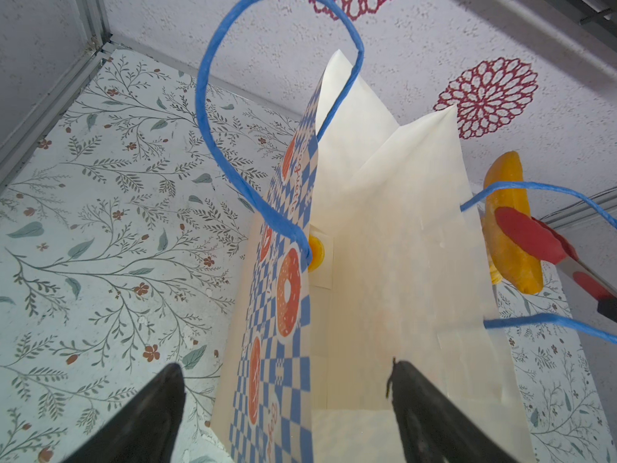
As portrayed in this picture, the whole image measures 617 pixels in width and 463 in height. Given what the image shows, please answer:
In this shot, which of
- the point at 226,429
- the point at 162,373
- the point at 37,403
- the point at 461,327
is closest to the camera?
the point at 162,373

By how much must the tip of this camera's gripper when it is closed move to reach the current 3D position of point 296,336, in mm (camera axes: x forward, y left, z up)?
(24, -1, 5)

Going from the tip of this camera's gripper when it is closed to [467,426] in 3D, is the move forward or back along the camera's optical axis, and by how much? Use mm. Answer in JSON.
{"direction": "back", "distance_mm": 29}

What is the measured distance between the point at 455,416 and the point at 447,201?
17.8 cm

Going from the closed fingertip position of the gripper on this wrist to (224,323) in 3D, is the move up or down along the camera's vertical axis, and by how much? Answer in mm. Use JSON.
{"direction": "down", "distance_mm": 68}

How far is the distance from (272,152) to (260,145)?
2.6 centimetres

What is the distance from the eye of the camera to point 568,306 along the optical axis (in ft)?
2.235

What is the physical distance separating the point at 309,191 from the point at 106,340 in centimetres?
31.3

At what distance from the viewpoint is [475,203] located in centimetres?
18.8

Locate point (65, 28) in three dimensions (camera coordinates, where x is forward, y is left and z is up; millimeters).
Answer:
(413, 419, 328)

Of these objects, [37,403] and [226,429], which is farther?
[37,403]

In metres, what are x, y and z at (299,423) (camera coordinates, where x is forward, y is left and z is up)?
(0.099, 0.004, -0.069)

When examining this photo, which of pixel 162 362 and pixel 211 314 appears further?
pixel 211 314

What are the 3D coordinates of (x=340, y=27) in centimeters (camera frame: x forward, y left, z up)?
(45.1, -5.3, 33.2)

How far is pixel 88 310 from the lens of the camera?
0.293 m

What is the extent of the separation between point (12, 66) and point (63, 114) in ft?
0.275

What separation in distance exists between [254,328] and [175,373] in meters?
0.125

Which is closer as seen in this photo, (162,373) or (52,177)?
(162,373)

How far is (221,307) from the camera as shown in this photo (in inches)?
14.00

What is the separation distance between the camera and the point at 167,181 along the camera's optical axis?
39.1 cm

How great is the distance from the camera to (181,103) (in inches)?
18.02

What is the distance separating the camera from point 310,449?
0.088 m

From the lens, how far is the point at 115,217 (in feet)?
1.125

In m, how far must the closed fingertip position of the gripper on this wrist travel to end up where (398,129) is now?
0.224

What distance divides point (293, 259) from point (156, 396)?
0.262 ft

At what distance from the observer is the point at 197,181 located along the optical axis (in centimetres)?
41.2

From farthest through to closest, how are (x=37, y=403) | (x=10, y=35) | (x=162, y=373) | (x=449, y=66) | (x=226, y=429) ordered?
1. (x=449, y=66)
2. (x=10, y=35)
3. (x=37, y=403)
4. (x=226, y=429)
5. (x=162, y=373)
